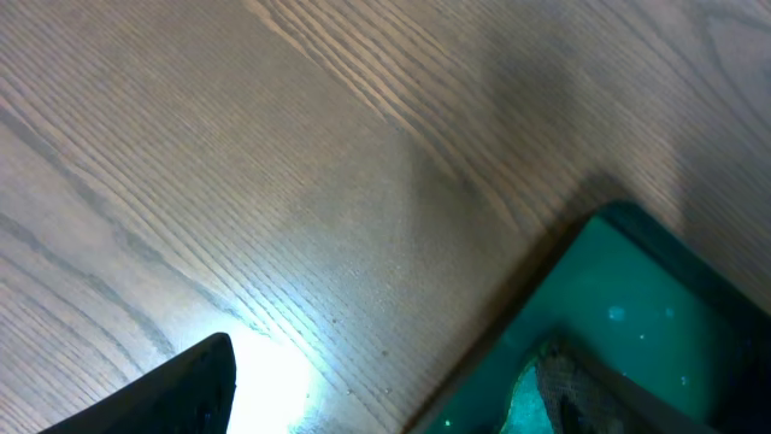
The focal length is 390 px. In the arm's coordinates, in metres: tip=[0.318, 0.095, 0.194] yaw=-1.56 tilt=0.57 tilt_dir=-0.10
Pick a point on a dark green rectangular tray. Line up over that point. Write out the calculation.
Dark green rectangular tray: pixel (651, 289)
Where the gripper would land: (367, 291)
Error right in the picture ~ 0.222 m
Error up in the picture ~ 0.001 m
Picture right, in the arm's axes = (cos(yaw), sin(yaw)) = (cos(-1.56), sin(-1.56)) = (0.011, -1.000)
Picture up, in the arm's axes = (-sin(yaw), cos(yaw)) = (1.000, 0.011)
Move = error right * picture right + error up * picture up = 0.222 * (0.011, -1.000) + 0.001 * (1.000, 0.011) = (0.003, -0.222) m
Target = tip + move = (0.318, 0.095) + (0.003, -0.222) = (0.321, -0.127) m
Distance to move = sqrt(0.003**2 + (-0.222)**2) = 0.222 m
Lined up to begin with (within 0.02 m)? 0.222 >= 0.02, so no
